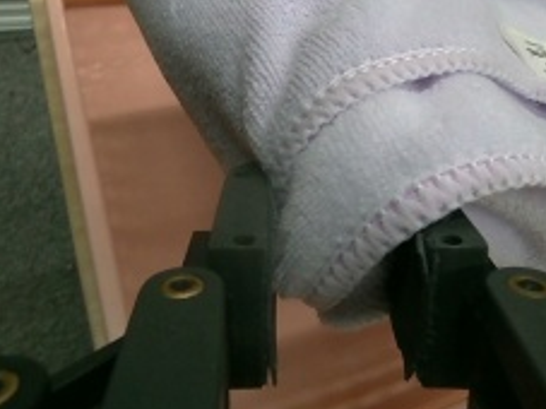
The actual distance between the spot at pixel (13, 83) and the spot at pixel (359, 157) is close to 44.7 in.
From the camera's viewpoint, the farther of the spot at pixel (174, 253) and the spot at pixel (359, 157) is the spot at pixel (174, 253).
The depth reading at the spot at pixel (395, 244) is 3.2 in.
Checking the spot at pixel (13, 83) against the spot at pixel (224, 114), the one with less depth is the spot at pixel (224, 114).
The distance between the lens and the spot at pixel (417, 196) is 3.1 in.
